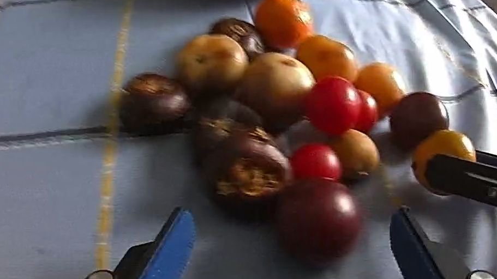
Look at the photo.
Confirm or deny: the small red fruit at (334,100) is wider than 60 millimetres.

Nope.

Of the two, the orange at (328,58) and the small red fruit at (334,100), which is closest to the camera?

small red fruit

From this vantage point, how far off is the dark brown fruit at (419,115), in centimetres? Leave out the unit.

19.3

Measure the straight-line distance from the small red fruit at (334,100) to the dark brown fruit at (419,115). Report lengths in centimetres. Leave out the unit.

6.0

